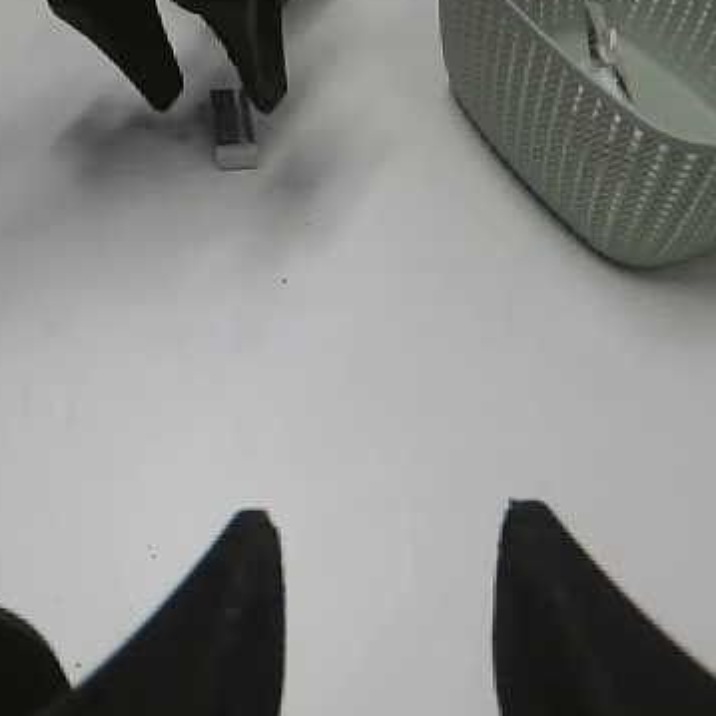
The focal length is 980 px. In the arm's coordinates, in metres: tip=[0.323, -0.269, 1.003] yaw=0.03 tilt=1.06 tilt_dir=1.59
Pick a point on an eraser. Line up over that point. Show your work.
Eraser: pixel (236, 122)
Spot straight below the gripper: below the picture
Error right in the picture: about -0.067 m
Error up in the picture: about 0.345 m
Picture right, in the arm's axes = (cos(yaw), sin(yaw)) = (cos(0.03), sin(0.03)) = (1.000, 0.030)
Picture up, in the arm's axes = (-sin(yaw), cos(yaw)) = (-0.030, 1.000)
Move = error right * picture right + error up * picture up = -0.067 * (1.000, 0.030) + 0.345 * (-0.030, 1.000) = (-0.077, 0.343) m
New position = tip + move = (0.323, -0.269) + (-0.077, 0.343) = (0.246, 0.074) m
Length of the move = sqrt((-0.077)^2 + 0.343^2) = 0.352 m
Already lined up (within 0.02 m)? 0.352 >= 0.02, so no
